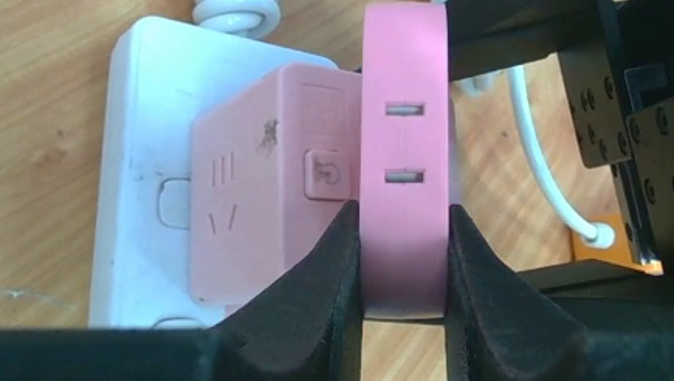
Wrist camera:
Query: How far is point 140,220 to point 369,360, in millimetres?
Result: around 115 millimetres
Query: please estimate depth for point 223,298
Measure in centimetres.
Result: around 18.2 centimetres
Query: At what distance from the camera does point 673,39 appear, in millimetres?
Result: around 151 millimetres
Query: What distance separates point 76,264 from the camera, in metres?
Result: around 0.221 metres
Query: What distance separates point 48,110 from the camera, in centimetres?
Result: around 22.4 centimetres
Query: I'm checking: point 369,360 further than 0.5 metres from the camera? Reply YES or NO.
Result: NO
